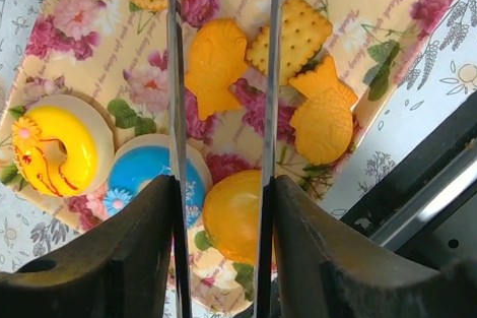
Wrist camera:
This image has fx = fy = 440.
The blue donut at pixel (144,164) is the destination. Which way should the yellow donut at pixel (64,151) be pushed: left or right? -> right
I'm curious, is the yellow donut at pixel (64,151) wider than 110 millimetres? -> no
